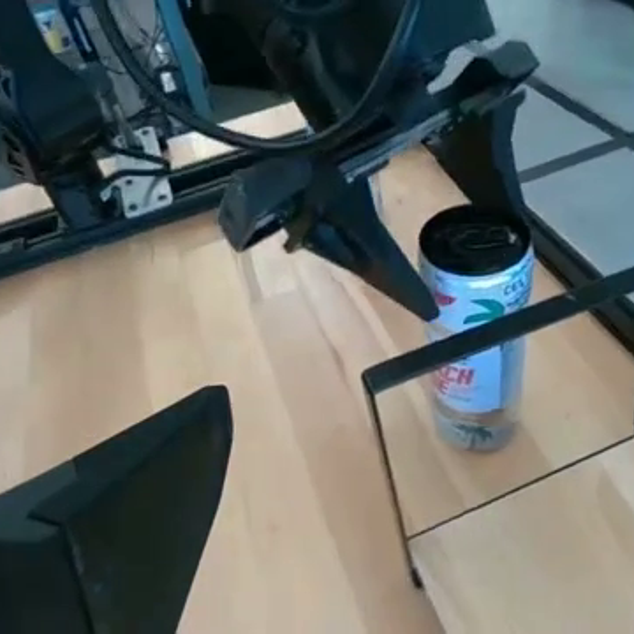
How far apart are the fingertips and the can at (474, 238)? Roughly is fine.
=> 0.18 metres.
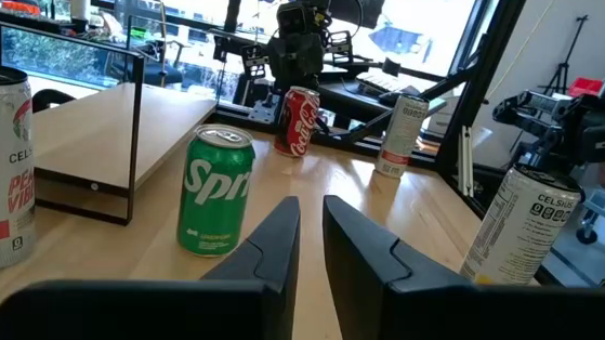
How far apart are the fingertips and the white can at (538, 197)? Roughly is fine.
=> 0.29 metres.
